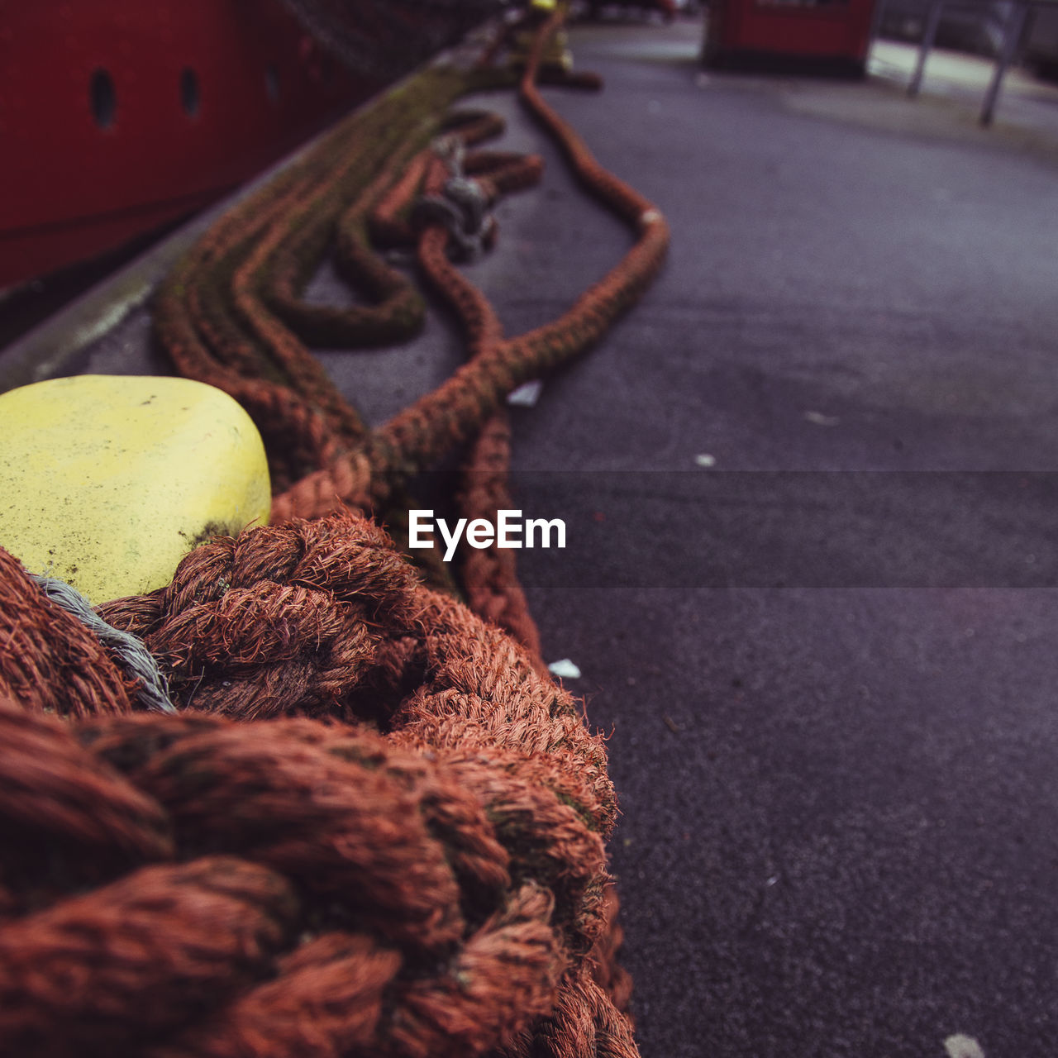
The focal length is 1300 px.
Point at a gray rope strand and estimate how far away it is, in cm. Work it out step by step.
Location: (114, 643)
Edges: (35, 574), (176, 710)
Size in the image = √((176 - 35)² + (710 - 574)²) = 196 px
Real size ≈ 15.0 cm
Distance from the camera = focal length · real size / size in the image = 1300 · 15.0 / 196 = 99.5 cm
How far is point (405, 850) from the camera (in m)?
0.834
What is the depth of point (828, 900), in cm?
130.2
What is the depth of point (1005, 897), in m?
1.312
